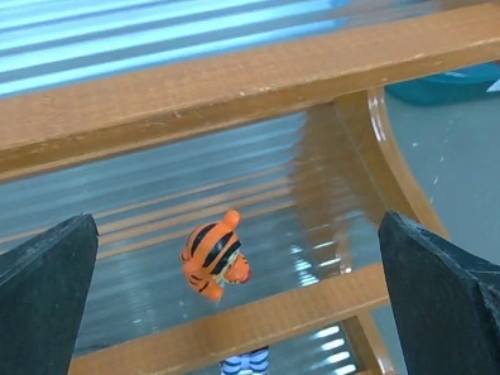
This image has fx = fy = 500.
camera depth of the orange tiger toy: 213 millimeters
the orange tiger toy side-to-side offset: 9 millimeters to the left
